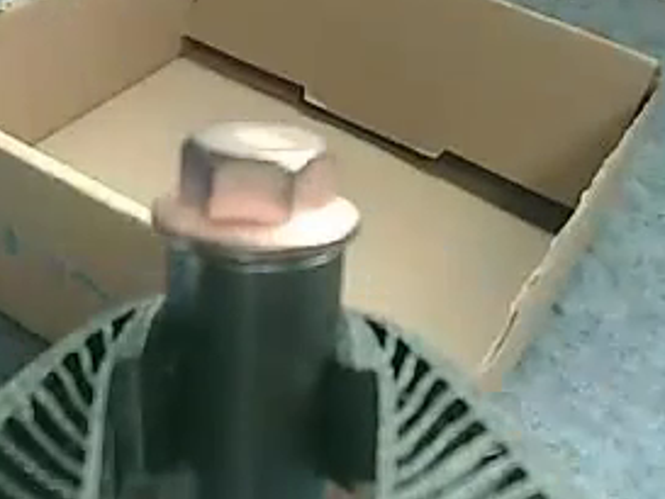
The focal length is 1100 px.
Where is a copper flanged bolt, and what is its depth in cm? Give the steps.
Position in the image: (256, 193)
Edges: (254, 125), (254, 254)
Apparent size = 254 - 125 = 129 px
Physical size ≈ 1.3 cm
Distance from the camera = focal length · physical size / apparent size = 1100 · 1.3 / 129 = 11.1 cm
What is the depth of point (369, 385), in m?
0.111
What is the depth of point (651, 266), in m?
0.325
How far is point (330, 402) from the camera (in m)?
0.115
